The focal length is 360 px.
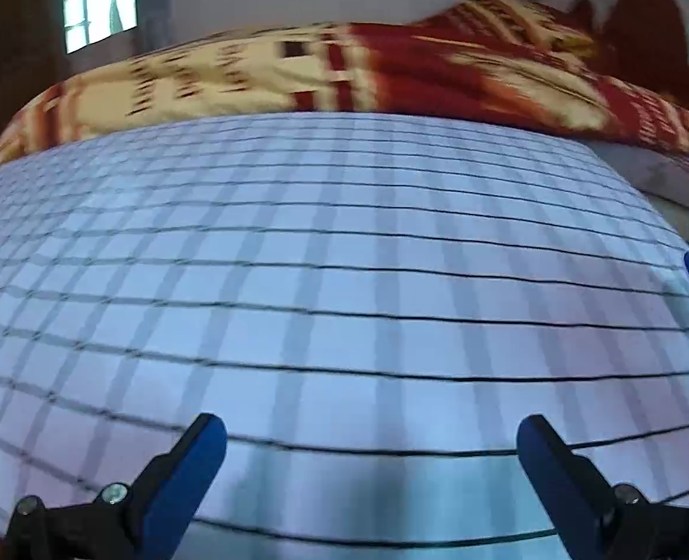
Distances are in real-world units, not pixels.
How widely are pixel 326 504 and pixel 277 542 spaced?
25mm

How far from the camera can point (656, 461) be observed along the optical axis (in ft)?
0.358

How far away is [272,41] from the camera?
1.545 ft

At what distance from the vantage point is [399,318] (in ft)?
0.616

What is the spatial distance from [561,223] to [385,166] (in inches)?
6.76

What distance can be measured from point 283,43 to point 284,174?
0.314 meters

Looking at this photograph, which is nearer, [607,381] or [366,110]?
[607,381]

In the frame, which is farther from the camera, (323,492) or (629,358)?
(629,358)

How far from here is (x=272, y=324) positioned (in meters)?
0.185

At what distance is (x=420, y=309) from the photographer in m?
0.192

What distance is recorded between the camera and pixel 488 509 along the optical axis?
11.0 centimetres

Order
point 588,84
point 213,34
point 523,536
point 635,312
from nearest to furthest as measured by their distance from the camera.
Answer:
point 523,536 → point 635,312 → point 588,84 → point 213,34

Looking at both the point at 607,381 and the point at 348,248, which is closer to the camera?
the point at 607,381

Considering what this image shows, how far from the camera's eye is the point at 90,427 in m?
0.133

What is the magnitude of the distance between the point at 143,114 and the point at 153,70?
84 millimetres

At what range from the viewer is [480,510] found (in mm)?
110

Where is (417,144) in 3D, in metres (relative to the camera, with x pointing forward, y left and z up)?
(0.384, -0.080, 0.156)

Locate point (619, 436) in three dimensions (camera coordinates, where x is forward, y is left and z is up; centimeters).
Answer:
(12.5, -13.4, -7.3)

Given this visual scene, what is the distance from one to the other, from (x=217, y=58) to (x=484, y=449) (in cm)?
60.3

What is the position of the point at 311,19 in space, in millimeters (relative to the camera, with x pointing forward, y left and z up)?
(1526, 199, 1386)

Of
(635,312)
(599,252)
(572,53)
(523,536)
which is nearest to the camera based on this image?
(523,536)

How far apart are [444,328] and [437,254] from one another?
0.065 meters

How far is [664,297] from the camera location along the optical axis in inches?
7.82
